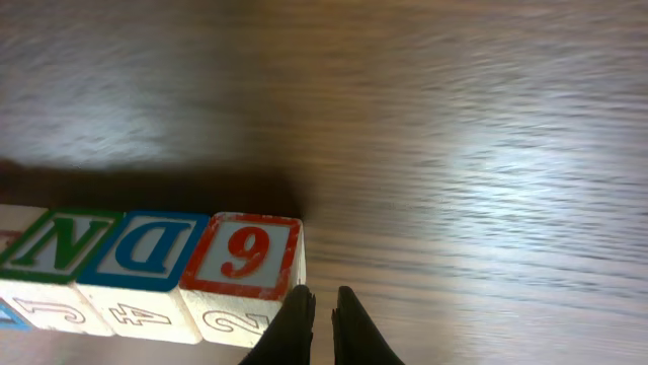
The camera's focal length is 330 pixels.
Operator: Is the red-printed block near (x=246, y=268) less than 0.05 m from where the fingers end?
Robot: Yes.
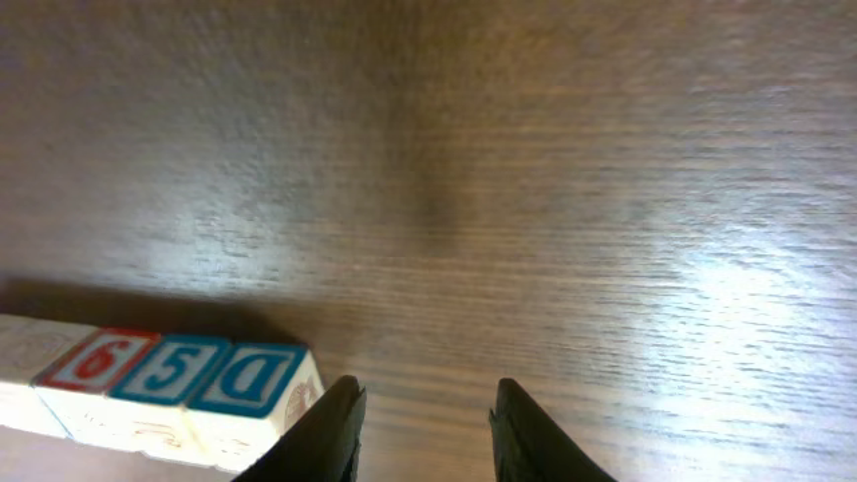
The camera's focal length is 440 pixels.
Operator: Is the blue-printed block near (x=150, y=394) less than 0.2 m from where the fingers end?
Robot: Yes.
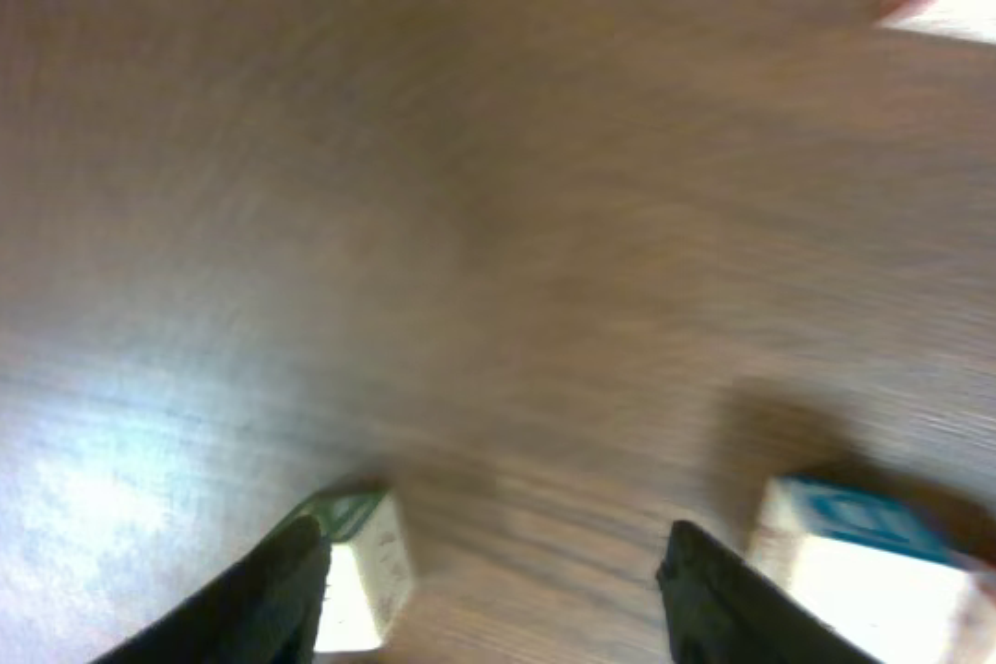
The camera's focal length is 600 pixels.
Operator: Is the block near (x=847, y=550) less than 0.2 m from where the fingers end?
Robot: Yes.
